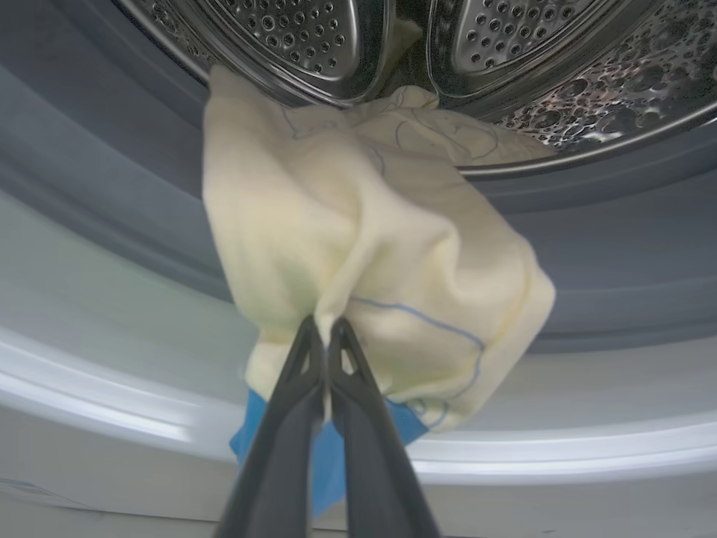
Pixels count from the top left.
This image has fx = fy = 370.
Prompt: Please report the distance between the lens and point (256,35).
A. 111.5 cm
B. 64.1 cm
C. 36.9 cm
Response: C. 36.9 cm

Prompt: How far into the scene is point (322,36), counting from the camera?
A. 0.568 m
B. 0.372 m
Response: B. 0.372 m

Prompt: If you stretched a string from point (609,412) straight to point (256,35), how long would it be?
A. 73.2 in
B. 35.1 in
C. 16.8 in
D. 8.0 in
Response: C. 16.8 in

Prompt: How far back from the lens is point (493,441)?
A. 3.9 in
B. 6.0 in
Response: B. 6.0 in

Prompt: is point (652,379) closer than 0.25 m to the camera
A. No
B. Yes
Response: B. Yes

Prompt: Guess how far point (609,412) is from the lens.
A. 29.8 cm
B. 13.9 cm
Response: B. 13.9 cm

